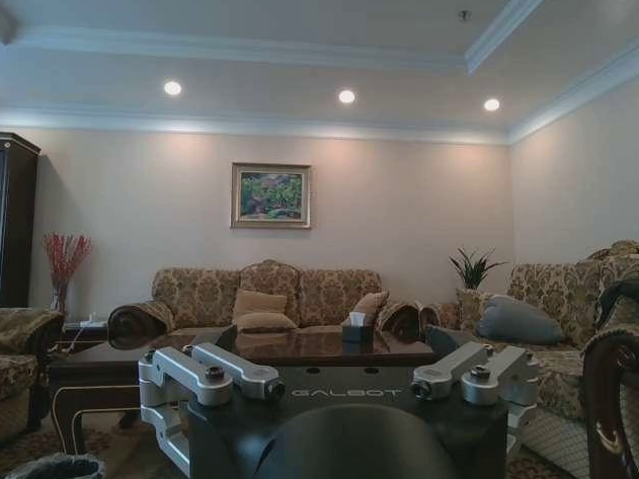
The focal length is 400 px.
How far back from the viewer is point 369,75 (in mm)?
3331

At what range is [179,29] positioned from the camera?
2.859 meters

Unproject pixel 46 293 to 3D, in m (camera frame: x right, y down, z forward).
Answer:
(-2.511, 0.494, 3.563)

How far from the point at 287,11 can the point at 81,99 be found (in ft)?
7.398

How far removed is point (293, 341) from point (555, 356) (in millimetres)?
1318

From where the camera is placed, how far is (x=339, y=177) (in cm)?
411.5

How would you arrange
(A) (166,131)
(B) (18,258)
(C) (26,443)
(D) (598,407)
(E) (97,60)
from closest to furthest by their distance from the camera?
(D) (598,407) → (C) (26,443) → (E) (97,60) → (B) (18,258) → (A) (166,131)

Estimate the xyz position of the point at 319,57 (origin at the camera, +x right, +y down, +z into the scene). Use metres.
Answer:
(-0.001, -1.433, 3.111)

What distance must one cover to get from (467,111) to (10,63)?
13.374ft

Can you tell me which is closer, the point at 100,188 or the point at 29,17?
the point at 29,17

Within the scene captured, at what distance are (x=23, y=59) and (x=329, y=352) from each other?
324.0 cm

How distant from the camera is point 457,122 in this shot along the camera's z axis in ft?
14.125

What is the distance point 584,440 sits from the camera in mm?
1555

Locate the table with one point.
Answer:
(298,348)

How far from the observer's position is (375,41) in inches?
119.78

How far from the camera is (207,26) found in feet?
9.313

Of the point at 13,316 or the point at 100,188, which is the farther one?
the point at 100,188

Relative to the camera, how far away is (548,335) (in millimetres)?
2291
